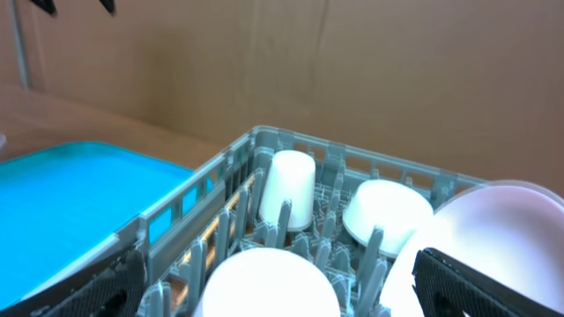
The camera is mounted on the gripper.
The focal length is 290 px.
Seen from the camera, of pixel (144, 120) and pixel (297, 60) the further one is pixel (144, 120).
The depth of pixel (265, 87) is 61.6 centimeters.
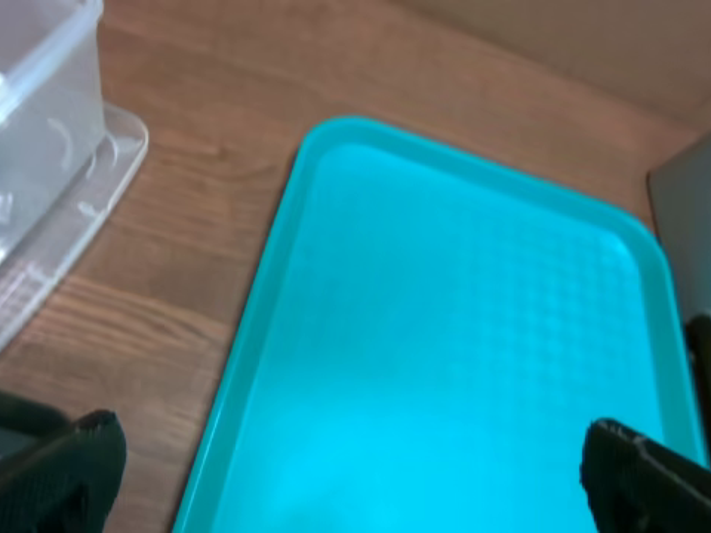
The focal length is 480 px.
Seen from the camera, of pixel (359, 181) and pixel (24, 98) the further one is pixel (359, 181).
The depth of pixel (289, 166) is 34.0 centimeters.
